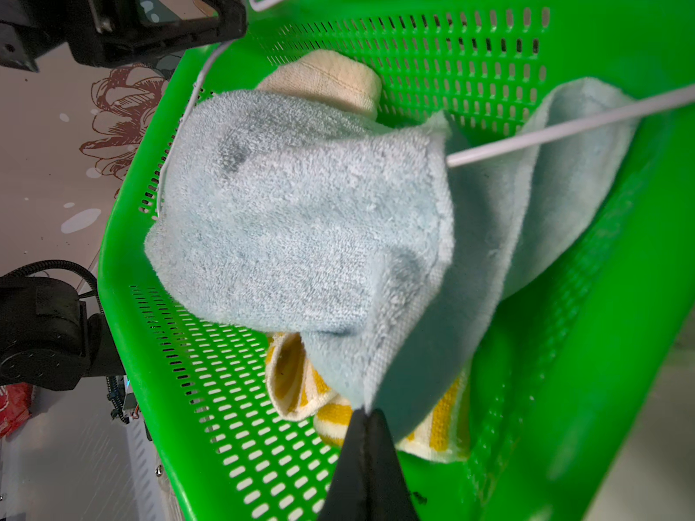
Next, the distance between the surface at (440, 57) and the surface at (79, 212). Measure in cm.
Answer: Roughly 64.7 cm.
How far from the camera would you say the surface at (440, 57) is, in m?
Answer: Looks like 0.157 m.
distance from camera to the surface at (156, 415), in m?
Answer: Estimated at 0.174 m.
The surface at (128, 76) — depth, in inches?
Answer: 18.6 in from the camera.
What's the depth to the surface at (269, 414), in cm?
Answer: Maybe 18.8 cm.
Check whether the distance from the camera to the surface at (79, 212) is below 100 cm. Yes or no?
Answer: Yes.
